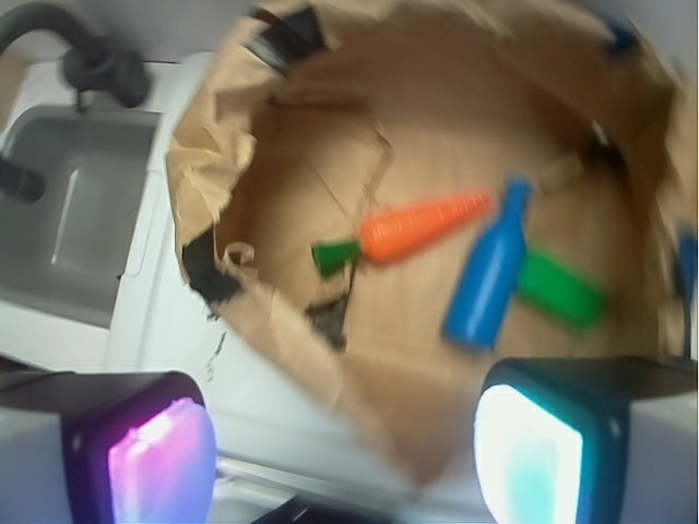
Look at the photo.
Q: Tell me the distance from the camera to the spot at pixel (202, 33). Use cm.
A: 27.4
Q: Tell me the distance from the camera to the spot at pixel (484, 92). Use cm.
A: 24.3
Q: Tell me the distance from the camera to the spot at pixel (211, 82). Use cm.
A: 16.0
